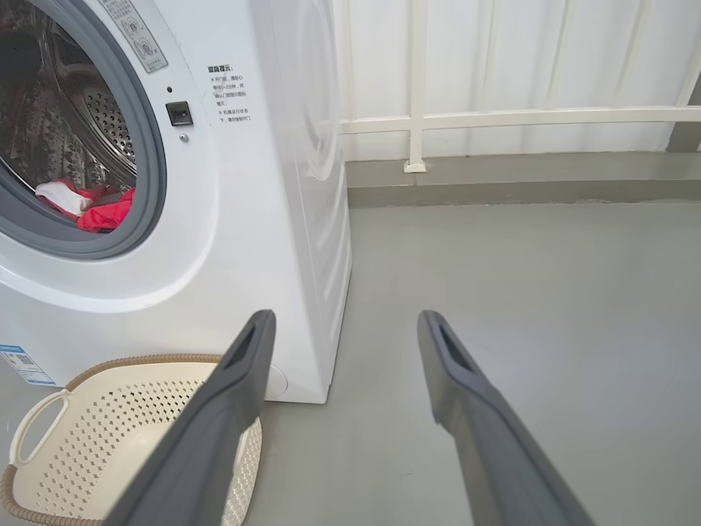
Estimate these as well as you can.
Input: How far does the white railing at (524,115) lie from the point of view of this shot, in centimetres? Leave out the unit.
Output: 108.6
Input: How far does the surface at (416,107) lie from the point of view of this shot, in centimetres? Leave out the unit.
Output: 106.8
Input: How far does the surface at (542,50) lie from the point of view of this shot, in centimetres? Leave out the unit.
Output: 103.2
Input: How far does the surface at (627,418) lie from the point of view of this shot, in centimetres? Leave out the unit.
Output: 50.5
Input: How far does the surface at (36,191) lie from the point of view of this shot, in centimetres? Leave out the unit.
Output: 47.6
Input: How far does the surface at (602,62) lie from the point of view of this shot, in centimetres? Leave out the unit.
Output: 103.7
